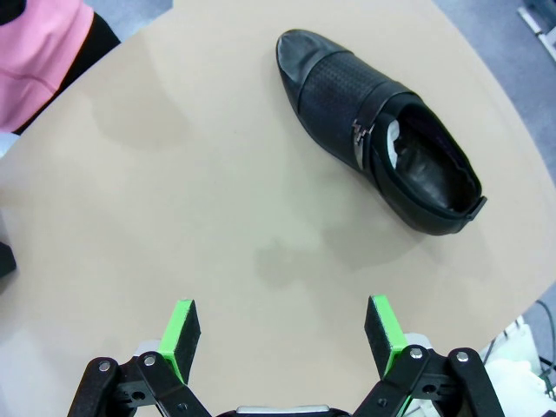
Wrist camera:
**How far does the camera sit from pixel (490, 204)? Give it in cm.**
~31.2 centimeters.

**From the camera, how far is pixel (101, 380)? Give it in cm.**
~7.4 centimeters.

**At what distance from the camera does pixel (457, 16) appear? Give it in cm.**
~121.6 centimeters.

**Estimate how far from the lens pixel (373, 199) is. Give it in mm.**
~324 millimeters.

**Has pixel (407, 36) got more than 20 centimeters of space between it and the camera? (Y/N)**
Y.

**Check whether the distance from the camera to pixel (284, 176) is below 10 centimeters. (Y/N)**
N.

